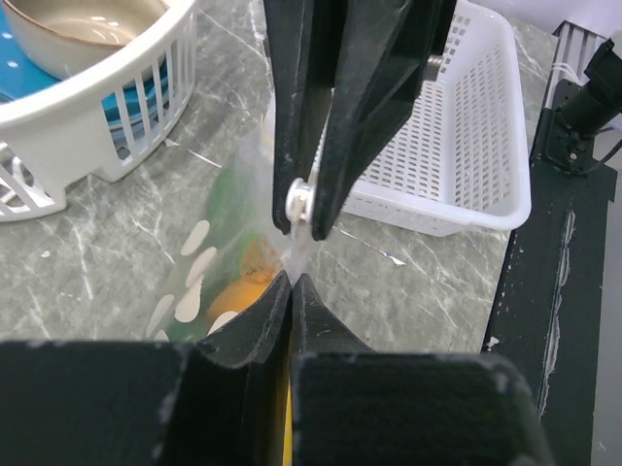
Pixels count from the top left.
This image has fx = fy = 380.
**When you look at this picture and think about how far things are from the camera, which would you say is nearer, the surface at (505, 373) or the surface at (264, 353)?**
surface at (505, 373)

